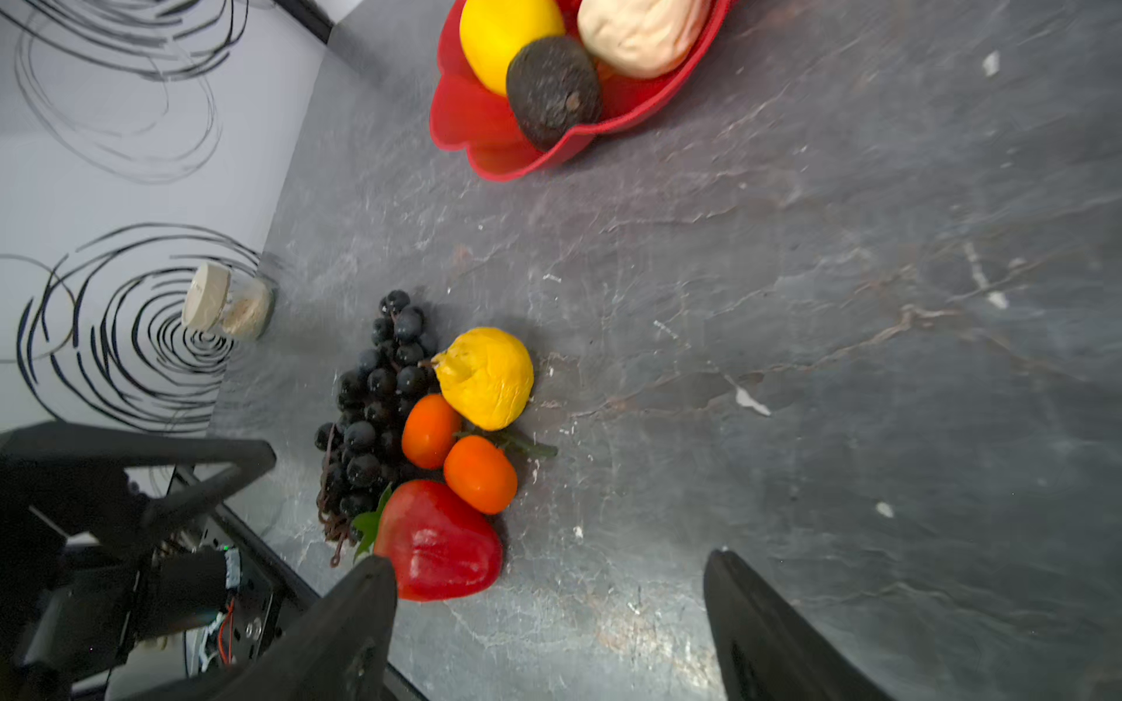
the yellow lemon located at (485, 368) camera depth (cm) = 21.1
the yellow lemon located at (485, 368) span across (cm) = 5.1
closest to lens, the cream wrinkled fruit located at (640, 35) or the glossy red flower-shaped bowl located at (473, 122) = cream wrinkled fruit
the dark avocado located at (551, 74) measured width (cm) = 5.2
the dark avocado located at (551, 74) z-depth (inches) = 8.2
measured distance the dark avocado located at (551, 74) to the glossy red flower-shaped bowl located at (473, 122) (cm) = 9.9
